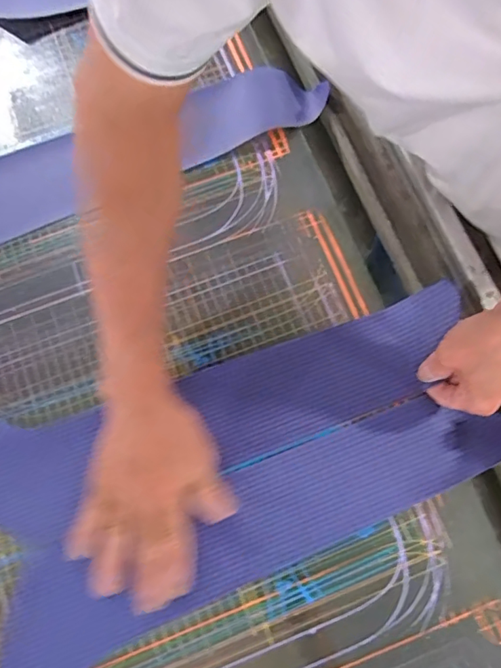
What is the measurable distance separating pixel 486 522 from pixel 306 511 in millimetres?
154

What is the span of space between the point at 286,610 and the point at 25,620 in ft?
0.692

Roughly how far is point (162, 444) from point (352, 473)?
16.4 cm

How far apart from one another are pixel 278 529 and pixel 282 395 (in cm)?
11.6

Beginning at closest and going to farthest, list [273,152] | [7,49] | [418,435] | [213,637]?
[213,637]
[418,435]
[273,152]
[7,49]

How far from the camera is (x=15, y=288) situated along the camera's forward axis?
480 millimetres

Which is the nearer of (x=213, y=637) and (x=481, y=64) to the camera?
(x=481, y=64)

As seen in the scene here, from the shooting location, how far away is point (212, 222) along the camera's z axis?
48.7 centimetres

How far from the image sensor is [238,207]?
49.1cm

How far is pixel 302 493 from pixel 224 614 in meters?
0.116

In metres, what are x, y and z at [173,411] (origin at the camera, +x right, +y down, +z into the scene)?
(-0.063, 0.066, 0.403)

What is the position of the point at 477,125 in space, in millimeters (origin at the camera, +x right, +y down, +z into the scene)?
(136, -123, 293)

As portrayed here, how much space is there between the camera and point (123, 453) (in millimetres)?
390

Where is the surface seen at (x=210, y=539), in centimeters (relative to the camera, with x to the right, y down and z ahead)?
(-3.3, 17.1, 38.5)

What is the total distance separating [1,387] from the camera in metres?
0.448

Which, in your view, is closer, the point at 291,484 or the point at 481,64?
the point at 481,64

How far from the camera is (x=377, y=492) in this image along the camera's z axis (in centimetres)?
39.4

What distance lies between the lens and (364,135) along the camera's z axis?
0.495m

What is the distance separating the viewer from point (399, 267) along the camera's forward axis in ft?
1.558

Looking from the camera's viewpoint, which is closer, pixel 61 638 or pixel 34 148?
pixel 61 638

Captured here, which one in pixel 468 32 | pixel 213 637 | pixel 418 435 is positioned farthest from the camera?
pixel 418 435

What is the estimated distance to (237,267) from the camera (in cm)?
47.1

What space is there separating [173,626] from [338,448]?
19.8 centimetres
